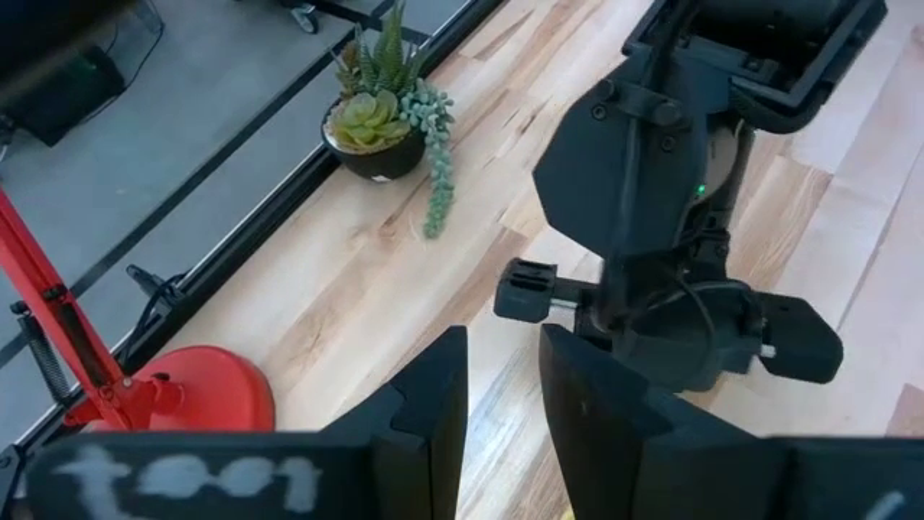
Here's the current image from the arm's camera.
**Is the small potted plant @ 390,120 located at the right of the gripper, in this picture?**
no

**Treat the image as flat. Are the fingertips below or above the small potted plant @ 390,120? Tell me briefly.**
The fingertips appear below the small potted plant @ 390,120 in the image.

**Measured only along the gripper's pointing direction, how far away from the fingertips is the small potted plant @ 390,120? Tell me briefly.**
Looks like 0.336 meters.

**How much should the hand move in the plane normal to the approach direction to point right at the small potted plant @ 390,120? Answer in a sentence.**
It's 0.077 meters left and 0.034 meters up in the gripper's frame.

